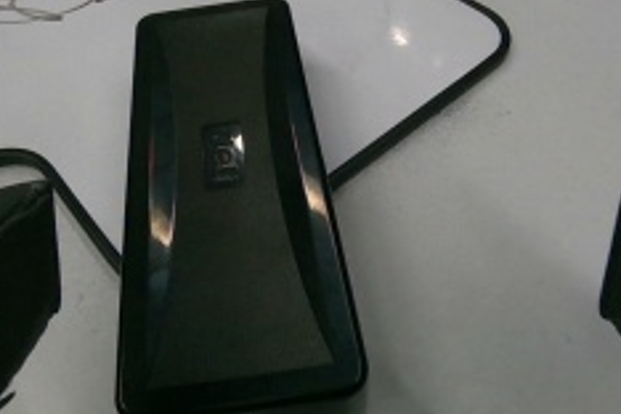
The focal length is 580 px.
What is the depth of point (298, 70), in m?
0.163
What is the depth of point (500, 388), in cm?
13.5
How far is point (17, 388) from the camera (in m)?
0.144
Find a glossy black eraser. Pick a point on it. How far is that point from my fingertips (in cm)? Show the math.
Where the fingertips would meet: at (315, 190), depth ~ 11.2 cm
Glossy black eraser: at (240, 348), depth ~ 11.7 cm
Ahead = object depth - fingertip depth = 11.7 - 11.2 = 0.5 cm
Right of the fingertips ~ -1.5 cm
Down from the fingertips ~ 3.3 cm
Straight-line distance = sqrt(ahead**2 + right**2 + down**2) = sqrt(0.5**2 + (-1.5)**2 + 3.3**2) = 3.7 cm
